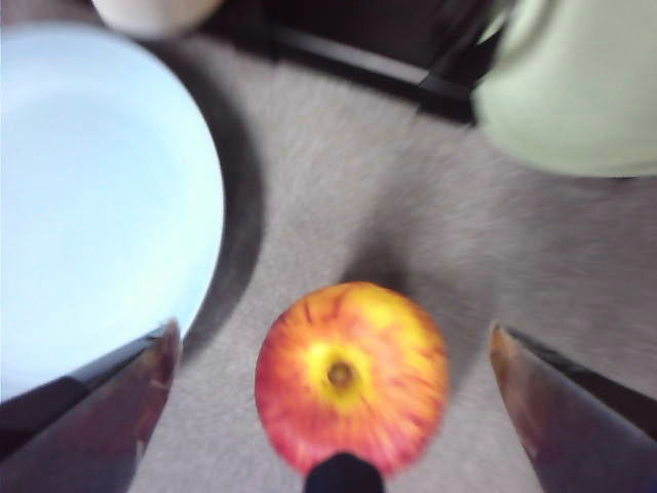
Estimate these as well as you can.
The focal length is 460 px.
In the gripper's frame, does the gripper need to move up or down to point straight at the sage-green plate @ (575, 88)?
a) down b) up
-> b
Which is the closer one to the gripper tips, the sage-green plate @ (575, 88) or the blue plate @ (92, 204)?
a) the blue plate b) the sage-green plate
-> b
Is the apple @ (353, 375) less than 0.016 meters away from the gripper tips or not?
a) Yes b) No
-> b
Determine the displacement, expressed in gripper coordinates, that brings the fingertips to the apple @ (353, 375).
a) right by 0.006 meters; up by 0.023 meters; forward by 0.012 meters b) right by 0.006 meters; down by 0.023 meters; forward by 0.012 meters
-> b
